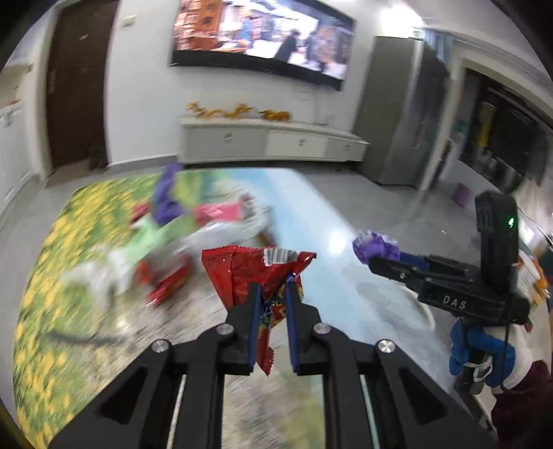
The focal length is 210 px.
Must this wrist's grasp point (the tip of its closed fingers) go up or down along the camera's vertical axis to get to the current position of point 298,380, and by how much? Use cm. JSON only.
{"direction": "down", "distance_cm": 10.7}

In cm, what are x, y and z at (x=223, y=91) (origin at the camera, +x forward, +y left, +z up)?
(134.3, 38.5, 108.7)

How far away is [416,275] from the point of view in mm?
139

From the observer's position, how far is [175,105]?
1253mm

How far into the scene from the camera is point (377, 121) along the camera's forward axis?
1807mm

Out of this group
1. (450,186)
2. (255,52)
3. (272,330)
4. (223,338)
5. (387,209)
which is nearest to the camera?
(223,338)

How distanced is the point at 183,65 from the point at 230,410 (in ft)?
5.533

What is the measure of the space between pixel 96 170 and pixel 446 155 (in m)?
4.591

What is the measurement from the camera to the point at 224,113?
138.1cm

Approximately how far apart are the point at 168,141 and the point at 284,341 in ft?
5.559

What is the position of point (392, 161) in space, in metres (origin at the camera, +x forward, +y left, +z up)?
(1.874, -1.240, 0.738)

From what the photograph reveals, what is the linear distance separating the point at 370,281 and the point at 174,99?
1.661 meters

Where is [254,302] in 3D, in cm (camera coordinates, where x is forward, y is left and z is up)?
(10.0, 1.0, -3.4)

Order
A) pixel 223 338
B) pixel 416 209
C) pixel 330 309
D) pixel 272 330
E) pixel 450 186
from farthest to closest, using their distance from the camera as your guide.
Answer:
pixel 450 186 > pixel 416 209 > pixel 330 309 > pixel 272 330 > pixel 223 338

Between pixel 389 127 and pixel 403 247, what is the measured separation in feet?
4.243

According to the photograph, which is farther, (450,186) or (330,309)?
(450,186)

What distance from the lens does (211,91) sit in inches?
51.41

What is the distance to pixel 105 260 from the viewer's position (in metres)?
0.226

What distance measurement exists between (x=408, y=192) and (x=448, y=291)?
8.479 feet

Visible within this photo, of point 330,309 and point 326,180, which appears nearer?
point 330,309

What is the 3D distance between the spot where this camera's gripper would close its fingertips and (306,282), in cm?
14.7

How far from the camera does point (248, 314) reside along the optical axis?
91mm

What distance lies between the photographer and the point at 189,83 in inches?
46.73

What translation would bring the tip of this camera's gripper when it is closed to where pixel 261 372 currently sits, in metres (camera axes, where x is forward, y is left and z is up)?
(0.039, 0.011, -0.098)

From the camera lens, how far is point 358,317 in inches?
9.24

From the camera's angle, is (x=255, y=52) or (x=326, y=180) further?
(x=326, y=180)

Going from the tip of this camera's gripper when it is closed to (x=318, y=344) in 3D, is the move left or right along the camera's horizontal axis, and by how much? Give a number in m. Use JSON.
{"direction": "right", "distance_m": 0.018}
